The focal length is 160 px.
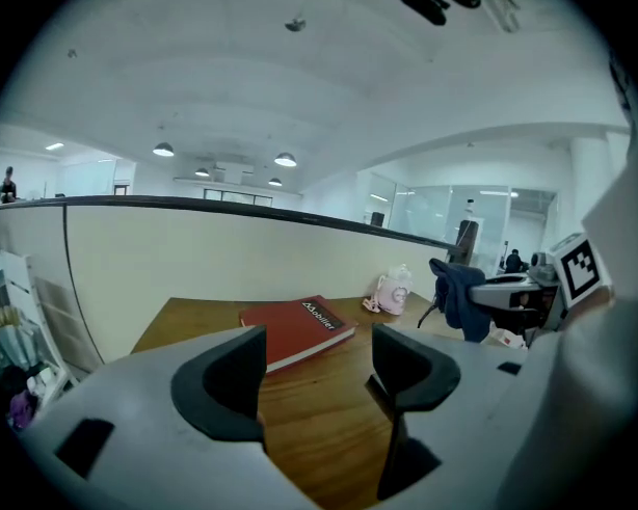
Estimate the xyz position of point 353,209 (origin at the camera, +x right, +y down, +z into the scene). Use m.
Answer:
(0.747, -0.982, 3.240)

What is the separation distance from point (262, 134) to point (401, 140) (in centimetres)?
359.8

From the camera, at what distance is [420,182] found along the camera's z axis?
3.282 meters

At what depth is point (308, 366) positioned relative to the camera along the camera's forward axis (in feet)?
0.897

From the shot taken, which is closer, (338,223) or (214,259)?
(214,259)

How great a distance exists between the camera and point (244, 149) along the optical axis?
13.169 feet

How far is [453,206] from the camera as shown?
2682mm

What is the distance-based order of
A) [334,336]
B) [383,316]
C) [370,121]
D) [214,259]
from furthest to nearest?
[370,121] > [383,316] > [214,259] > [334,336]

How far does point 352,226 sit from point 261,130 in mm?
4481

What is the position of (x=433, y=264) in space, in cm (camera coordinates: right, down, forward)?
(18.5, 1.6, 22.0)

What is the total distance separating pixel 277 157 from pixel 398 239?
12.036 ft

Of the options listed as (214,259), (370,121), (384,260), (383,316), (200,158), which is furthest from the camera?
(200,158)

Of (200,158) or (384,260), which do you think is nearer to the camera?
(384,260)

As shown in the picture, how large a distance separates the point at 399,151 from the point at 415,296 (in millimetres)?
2136

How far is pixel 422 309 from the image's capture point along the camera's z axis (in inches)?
22.16

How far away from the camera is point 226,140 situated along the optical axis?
11.552 ft

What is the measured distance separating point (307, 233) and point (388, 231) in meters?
0.352

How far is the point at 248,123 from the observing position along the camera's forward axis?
2958 mm

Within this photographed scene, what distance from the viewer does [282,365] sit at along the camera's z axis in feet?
0.831

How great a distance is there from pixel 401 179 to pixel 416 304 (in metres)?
4.070

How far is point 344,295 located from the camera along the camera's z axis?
1.887 feet

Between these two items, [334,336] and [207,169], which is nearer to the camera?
[334,336]

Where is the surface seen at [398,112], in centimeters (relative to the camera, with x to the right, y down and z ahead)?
(115.4, -206.1, 163.6)
